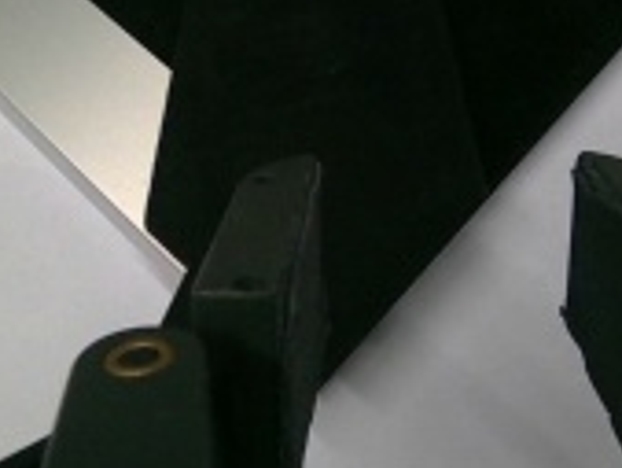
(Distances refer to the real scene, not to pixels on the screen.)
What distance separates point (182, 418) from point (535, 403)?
3.86 inches

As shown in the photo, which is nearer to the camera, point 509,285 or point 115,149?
point 509,285

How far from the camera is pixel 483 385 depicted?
148 millimetres

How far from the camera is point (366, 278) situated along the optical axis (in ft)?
0.494

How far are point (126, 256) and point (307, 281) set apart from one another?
9.3 cm

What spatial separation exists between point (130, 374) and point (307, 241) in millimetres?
24

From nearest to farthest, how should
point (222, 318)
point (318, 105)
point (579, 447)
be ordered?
point (222, 318) → point (579, 447) → point (318, 105)

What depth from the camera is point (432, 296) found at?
0.154 m

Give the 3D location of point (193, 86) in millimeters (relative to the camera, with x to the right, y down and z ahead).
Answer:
(-24, -31, 169)

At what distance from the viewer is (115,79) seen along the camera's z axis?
17.9 cm

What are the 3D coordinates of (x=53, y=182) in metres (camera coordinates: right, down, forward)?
(-0.055, -0.012, 0.178)

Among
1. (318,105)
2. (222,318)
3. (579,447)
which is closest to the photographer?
(222,318)

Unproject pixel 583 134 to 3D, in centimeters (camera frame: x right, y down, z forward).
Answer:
(5.5, -2.0, 15.8)

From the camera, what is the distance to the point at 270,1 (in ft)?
0.563

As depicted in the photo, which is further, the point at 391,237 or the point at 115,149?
the point at 115,149

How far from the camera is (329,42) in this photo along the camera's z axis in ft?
0.545

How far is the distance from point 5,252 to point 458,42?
0.105 m

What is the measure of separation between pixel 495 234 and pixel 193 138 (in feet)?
0.209

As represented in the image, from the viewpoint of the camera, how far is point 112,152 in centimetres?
17.4

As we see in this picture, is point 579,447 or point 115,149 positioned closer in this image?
point 579,447

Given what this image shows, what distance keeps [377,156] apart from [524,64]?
0.037m

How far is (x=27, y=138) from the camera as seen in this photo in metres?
0.182

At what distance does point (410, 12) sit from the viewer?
166mm
